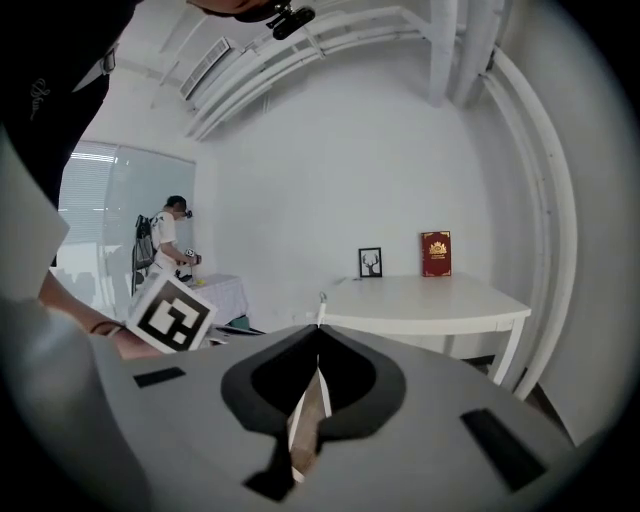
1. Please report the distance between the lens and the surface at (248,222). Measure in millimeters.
1454 mm
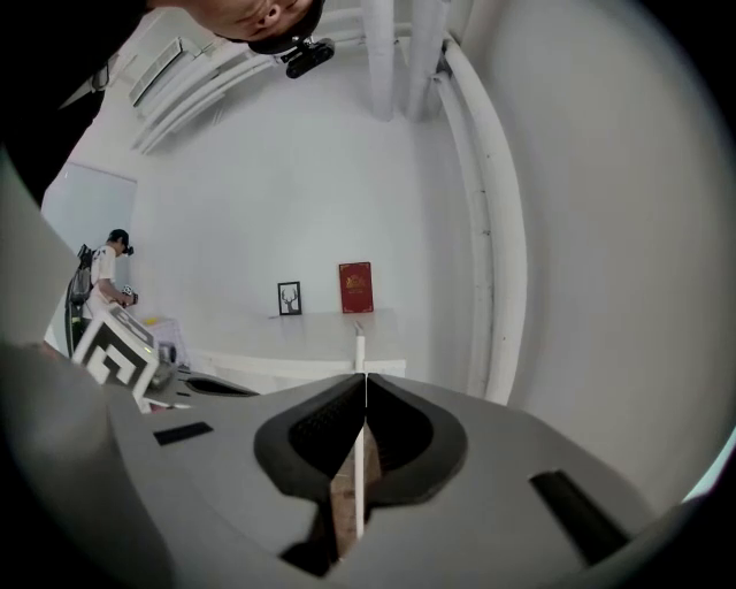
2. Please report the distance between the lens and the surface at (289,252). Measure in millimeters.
974 mm
